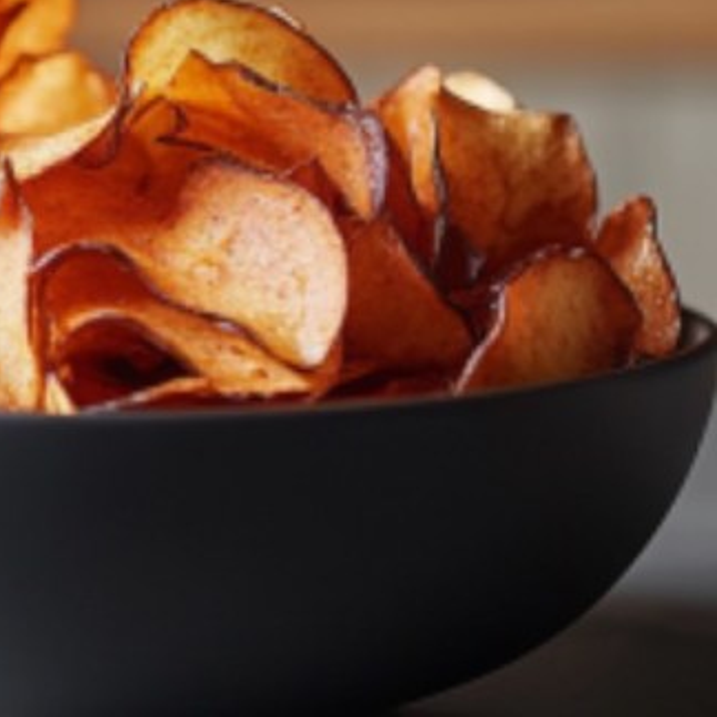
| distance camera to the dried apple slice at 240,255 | 32.7 inches |
